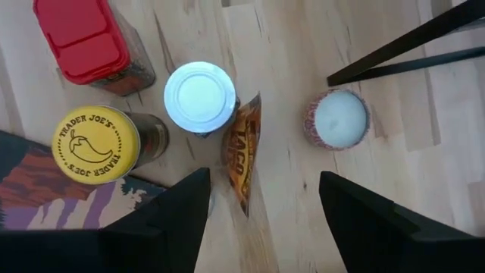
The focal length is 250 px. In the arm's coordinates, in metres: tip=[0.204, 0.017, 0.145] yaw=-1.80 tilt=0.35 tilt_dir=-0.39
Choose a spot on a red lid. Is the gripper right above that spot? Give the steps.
Red lid: pixel (78, 23)
Spot straight below the gripper: (255, 165)
Error right in the picture ≈ -0.122 m
Error up in the picture ≈ 0.096 m
Picture right, in the arm's axes = (cos(yaw), sin(yaw)) = (cos(-1.80), sin(-1.80)) = (-0.227, -0.974)
Picture up, in the arm's axes = (-sin(yaw), cos(yaw)) = (0.974, -0.227)
Move = error right × picture right + error up × picture up = -0.122 × (-0.227, -0.974) + 0.096 × (0.974, -0.227) = (0.121, 0.097) m
Target = tip + move = (0.204, 0.017) + (0.121, 0.097) = (0.325, 0.114) m
Distance to move = √(0.121² + 0.097²) = 0.155 m
Lined up (within 0.02 m)? 0.155 ≥ 0.02, so no
